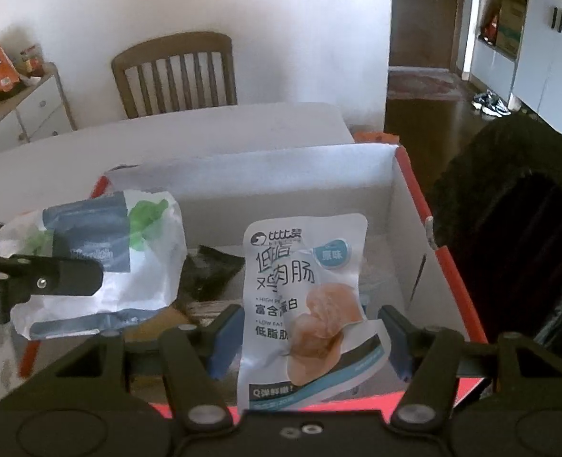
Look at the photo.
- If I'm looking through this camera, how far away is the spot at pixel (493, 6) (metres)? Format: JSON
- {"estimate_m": 1.99}
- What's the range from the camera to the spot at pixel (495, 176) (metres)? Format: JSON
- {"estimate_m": 0.51}
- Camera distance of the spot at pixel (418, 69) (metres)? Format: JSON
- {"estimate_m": 2.68}
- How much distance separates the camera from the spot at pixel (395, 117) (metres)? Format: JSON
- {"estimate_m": 2.12}
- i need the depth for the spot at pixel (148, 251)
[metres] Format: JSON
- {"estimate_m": 0.16}
